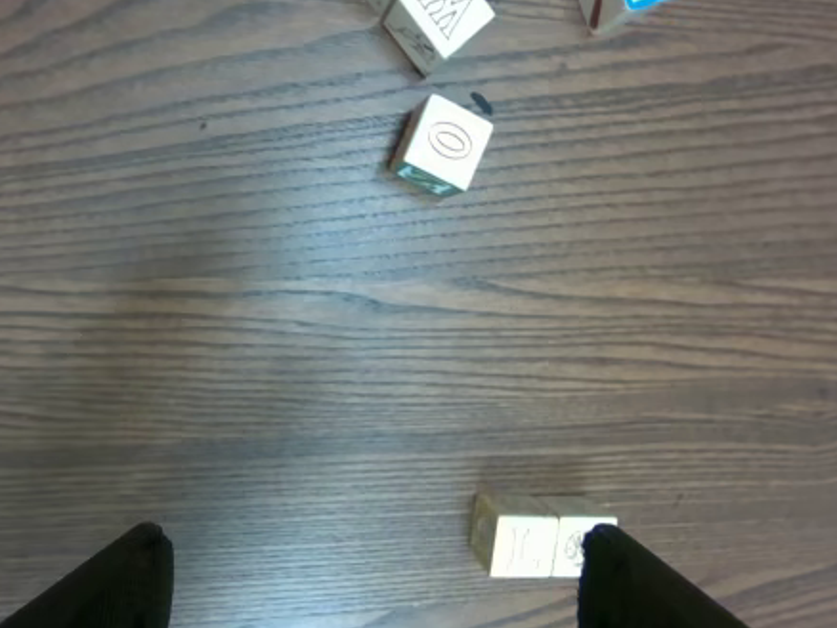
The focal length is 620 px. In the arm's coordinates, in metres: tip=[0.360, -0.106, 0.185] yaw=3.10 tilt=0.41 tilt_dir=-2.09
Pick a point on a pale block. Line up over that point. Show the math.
Pale block: at (448, 134)
Spot straight below the gripper: (281, 372)
Offset right in the picture: about 0.066 m
Offset up in the picture: about 0.103 m
Picture right, in the arm's axes = (cos(yaw), sin(yaw)) = (cos(3.10), sin(3.10)) = (-0.999, 0.042)
Picture up, in the arm's axes = (-sin(yaw), cos(yaw)) = (-0.042, -0.999)
Move = offset right * picture right + offset up * picture up = 0.066 * (-0.999, 0.042) + 0.103 * (-0.042, -0.999) = (-0.070, -0.100) m
Goal = tip + move = (0.360, -0.106) + (-0.070, -0.100) = (0.290, -0.206) m
Length of the move = sqrt((-0.070)^2 + (-0.100)^2) = 0.122 m
Lined up to begin with (within 0.02 m)? 0.122 >= 0.02, so no
